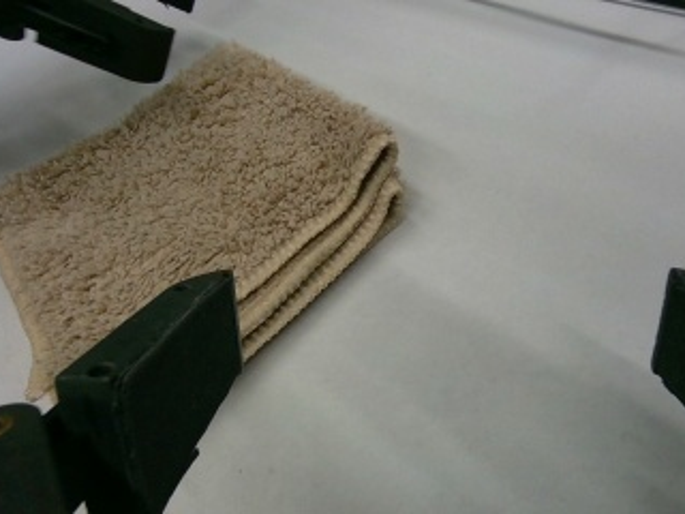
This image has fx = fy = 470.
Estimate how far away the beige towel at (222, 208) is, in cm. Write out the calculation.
True size ≈ 13.1 cm
Edges: (27, 330), (369, 117)
Size in pixels = √((369 − 27)² + (330 − 117)²) = 403 px
Depth = focal length × true size / size in pixels = 470 × 13.1 / 403 = 15.3 cm
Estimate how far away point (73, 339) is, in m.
0.135
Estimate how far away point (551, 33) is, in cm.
19.0
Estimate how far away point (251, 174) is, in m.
0.162
